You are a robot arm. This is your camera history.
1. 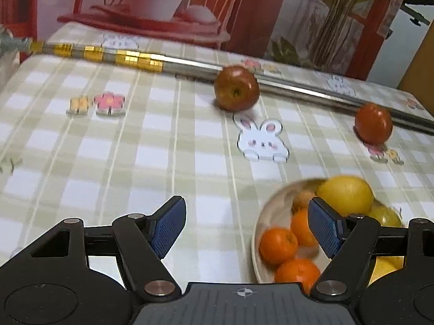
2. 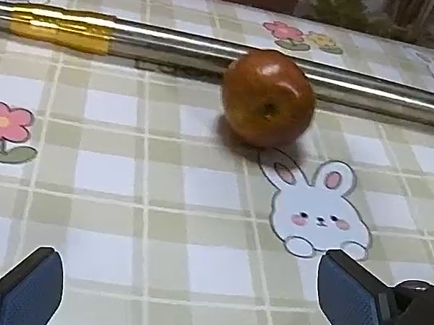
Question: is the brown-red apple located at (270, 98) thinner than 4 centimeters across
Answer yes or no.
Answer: no

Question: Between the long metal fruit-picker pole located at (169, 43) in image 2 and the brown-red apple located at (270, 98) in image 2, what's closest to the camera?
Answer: the brown-red apple

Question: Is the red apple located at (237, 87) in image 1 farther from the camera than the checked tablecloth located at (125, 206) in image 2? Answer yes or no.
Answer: yes

